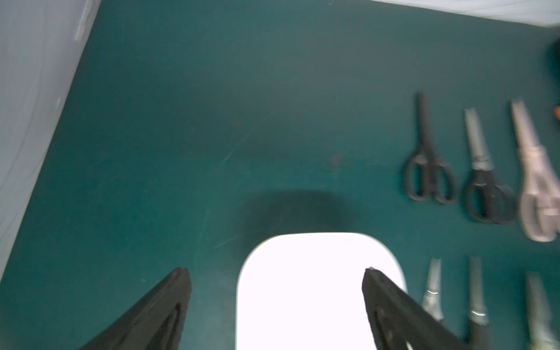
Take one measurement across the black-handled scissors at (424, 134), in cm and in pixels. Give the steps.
Physical span ≈ 16.4 cm
Opposite edges: (421, 91), (430, 196)
Span in the image = √((430 - 421)² + (196 - 91)²) = 105 px
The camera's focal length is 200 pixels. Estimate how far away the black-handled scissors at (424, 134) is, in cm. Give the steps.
Depth = focal length · physical span / span in the image = 200 · 16.4 / 105 = 31.2 cm
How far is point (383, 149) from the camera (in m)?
0.298
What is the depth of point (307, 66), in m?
0.324
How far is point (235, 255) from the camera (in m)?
0.254
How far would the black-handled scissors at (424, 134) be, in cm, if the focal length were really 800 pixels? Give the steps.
Depth = focal length · physical span / span in the image = 800 · 16.4 / 105 = 125.0 cm
